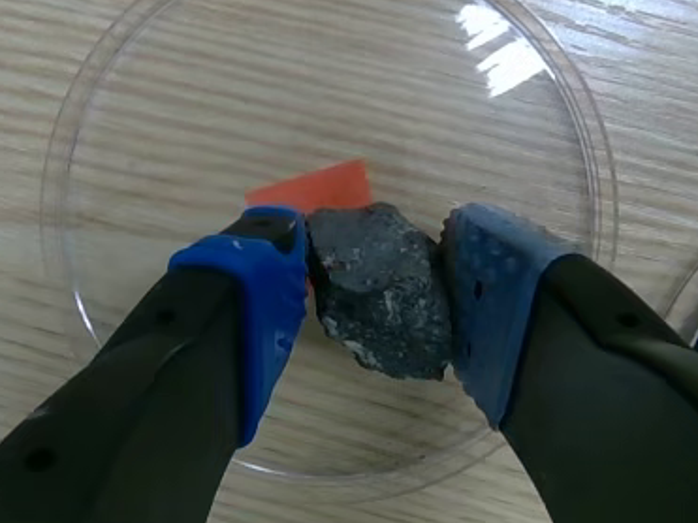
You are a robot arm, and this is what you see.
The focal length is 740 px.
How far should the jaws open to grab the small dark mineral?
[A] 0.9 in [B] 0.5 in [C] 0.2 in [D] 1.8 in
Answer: A
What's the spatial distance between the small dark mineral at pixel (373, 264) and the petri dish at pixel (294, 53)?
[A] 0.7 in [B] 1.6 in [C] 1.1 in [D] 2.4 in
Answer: B
